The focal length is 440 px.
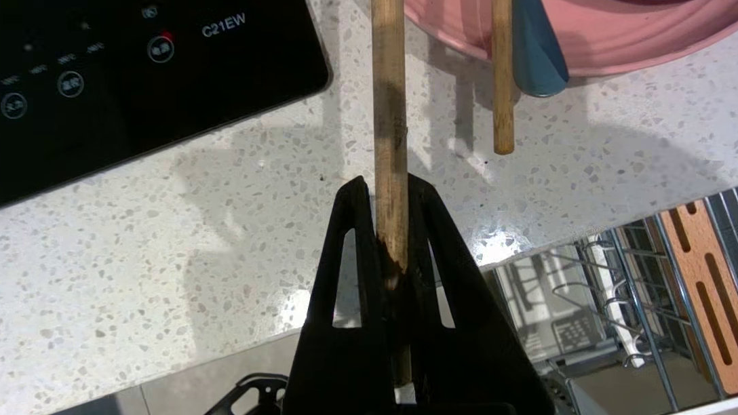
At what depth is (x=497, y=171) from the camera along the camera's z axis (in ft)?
0.645

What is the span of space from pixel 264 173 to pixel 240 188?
13mm

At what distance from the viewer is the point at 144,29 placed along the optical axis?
20.0cm

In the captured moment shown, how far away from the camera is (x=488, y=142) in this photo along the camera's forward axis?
19.7 cm

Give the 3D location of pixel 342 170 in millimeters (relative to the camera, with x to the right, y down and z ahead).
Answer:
(-13, -17, 200)

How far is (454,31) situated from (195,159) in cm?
13.0

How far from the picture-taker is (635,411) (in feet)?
1.618

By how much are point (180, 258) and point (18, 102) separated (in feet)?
0.357

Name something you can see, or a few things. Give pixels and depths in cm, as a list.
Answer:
- blue utensil handle [534, 53]: 15.7 cm
- salmon-pink plate [626, 39]: 18.8 cm
- black induction hob [83, 53]: 20.1 cm
- speckled countertop [117, 236]: 20.5 cm

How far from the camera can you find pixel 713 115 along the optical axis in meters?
0.193

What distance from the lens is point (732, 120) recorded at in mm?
193

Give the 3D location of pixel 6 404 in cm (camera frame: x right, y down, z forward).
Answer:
(-17.7, 9.6, 20.2)

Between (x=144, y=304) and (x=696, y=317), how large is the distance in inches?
20.71

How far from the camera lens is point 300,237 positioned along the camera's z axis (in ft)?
0.656

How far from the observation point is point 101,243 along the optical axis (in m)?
0.205
